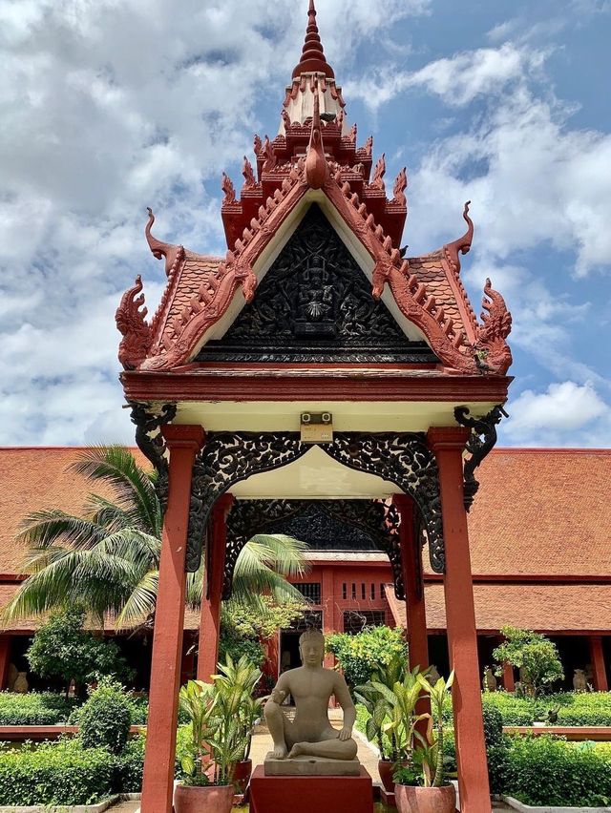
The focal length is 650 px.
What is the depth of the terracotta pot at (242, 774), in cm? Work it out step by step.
Edges: (245, 759), (238, 794)
Real span: about 35.7 cm
Apparent span = sqrt((245 - 238)^2 + (794 - 759)^2) = 36 px
Distance = focal length * real span / apparent span = 650 * 35.7 / 36 = 644.6 cm
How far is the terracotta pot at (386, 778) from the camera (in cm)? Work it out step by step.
Edges: (385, 759), (387, 792)
Real span: about 33.0 cm
Apparent span = sqrt((387 - 385)^2 + (792 - 759)^2) = 33 px
Distance = focal length * real span / apparent span = 650 * 33.0 / 33 = 650.0 cm
